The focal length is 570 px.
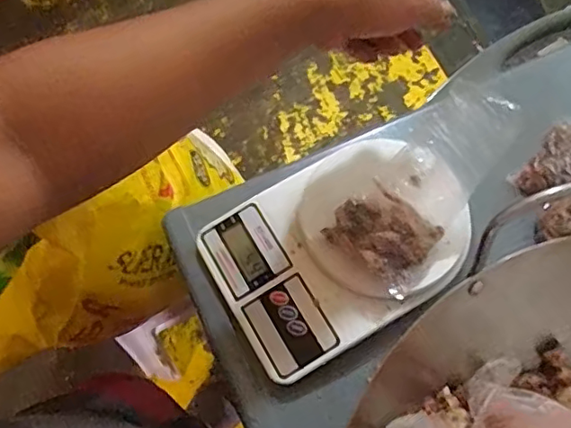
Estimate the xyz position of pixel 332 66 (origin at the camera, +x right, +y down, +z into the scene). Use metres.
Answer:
(0.128, -0.404, 1.578)

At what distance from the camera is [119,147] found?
1.022 ft

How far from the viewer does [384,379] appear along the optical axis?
0.394 metres

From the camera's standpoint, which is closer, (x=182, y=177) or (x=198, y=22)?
(x=198, y=22)

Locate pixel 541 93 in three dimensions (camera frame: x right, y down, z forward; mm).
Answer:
(264, -124, 592)

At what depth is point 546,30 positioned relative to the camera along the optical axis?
2.070 feet

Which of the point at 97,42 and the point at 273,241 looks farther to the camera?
the point at 273,241

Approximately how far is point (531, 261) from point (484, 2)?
168.7cm

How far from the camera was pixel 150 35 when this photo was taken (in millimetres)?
307

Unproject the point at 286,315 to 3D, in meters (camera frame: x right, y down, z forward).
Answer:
(0.001, 0.082, 0.466)

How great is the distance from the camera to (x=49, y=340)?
1.386 feet

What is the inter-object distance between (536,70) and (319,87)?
984mm

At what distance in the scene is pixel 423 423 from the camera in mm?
360

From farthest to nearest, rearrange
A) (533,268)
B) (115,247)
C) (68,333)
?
(68,333), (115,247), (533,268)

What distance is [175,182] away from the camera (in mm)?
586

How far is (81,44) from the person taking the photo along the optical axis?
0.290 metres

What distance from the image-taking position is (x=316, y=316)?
46.1cm

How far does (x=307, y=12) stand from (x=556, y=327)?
0.936 feet

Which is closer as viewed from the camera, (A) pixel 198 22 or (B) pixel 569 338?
(A) pixel 198 22

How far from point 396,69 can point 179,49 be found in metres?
1.314

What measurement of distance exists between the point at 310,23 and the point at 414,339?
0.713 ft

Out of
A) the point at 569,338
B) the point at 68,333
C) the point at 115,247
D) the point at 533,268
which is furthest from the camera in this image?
the point at 68,333

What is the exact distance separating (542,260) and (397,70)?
1246 mm
